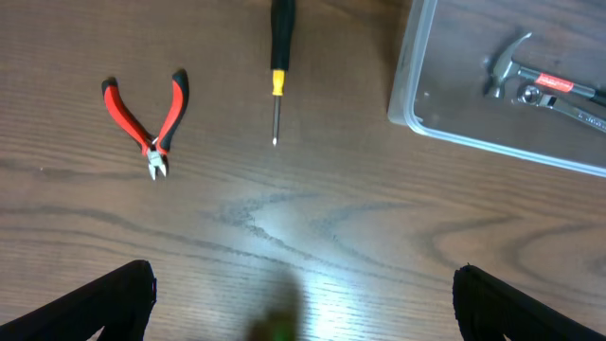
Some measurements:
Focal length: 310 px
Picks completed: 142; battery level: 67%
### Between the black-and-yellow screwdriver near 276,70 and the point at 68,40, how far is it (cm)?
Around 21.4 centimeters.

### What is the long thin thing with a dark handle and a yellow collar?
A screwdriver

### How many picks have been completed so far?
So far, 142 picks have been completed.

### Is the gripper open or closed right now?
The gripper is open, with its two fingers wide apart.

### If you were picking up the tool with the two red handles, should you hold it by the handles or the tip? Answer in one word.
Handles

